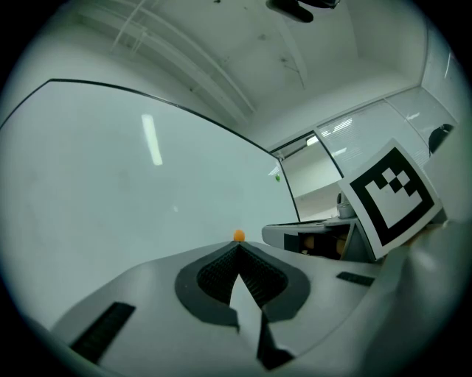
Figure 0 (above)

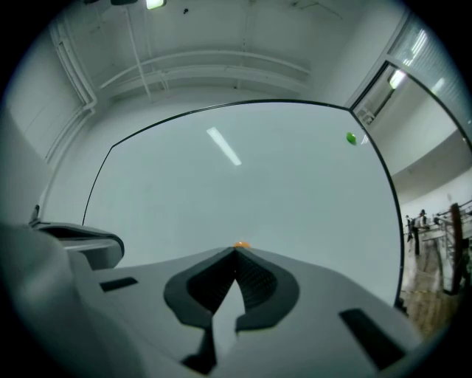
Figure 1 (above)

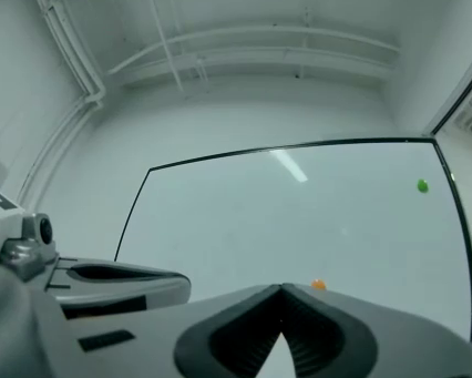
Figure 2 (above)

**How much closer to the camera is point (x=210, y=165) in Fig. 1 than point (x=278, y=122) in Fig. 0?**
1.35 meters

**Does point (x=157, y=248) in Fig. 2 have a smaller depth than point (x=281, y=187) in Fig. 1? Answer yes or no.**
No

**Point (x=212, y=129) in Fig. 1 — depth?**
About 0.27 meters

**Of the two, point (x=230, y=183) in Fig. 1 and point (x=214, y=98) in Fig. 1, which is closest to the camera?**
Point (x=230, y=183) in Fig. 1

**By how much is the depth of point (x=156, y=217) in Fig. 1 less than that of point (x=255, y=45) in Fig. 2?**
1.47 meters

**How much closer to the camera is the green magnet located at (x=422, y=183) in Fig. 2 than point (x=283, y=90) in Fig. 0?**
1.40 meters

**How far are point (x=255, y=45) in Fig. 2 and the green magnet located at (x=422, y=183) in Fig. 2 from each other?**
About 2.25 meters

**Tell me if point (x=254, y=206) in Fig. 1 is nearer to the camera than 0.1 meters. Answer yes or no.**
No

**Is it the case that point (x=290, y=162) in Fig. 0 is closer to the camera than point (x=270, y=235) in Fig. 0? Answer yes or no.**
No

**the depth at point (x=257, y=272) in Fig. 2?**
About 0.36 meters

